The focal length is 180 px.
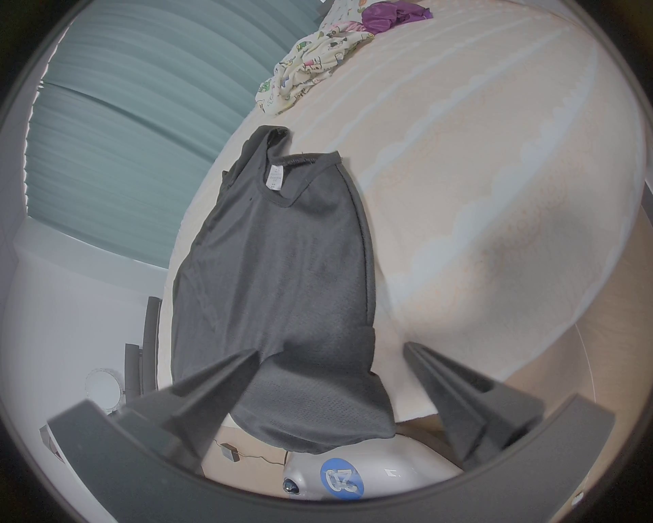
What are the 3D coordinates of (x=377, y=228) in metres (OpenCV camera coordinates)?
(0.031, -0.020, 0.103)

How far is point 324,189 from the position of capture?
13.6cm

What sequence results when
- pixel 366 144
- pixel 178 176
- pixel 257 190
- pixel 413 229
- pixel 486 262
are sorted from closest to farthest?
pixel 486 262, pixel 413 229, pixel 366 144, pixel 257 190, pixel 178 176

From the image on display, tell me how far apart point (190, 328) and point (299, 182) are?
0.343 metres

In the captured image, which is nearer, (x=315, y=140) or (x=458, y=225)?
(x=458, y=225)

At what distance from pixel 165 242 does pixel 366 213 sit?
259.1cm

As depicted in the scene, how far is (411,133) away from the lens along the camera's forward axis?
10.4cm

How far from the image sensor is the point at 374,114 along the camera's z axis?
0.442 ft

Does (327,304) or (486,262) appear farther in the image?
(327,304)

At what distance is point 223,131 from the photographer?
1130 millimetres

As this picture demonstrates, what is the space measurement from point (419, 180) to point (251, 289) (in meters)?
0.164

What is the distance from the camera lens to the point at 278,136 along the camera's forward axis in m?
0.229

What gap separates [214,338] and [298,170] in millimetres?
232

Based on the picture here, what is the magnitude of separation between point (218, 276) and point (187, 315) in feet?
0.627

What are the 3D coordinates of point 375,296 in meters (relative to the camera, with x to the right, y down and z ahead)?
(0.026, 0.018, 0.090)

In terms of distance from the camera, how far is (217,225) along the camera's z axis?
0.312 m

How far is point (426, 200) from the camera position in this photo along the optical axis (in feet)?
0.286

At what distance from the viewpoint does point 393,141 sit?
11.2cm

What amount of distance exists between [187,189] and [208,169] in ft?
1.030

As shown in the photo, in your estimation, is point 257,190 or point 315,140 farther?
point 257,190

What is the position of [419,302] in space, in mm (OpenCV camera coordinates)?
(45, 19, 77)

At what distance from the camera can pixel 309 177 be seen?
0.156 metres

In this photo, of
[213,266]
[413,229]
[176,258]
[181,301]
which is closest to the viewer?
[413,229]
